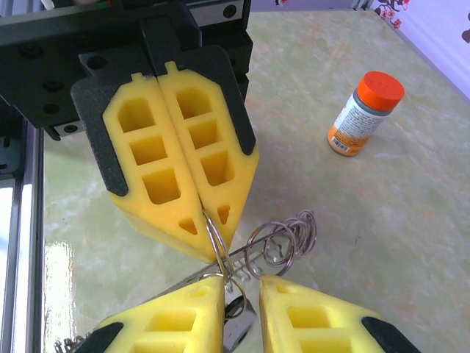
range to the white label at (355, 121) from gripper tips: 324 millimeters
the orange-capped bottle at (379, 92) distance along gripper axis: 267 millimeters
the orange-capped bottle in-plane fingertip correction: right by 161 millimeters, up by 24 millimeters
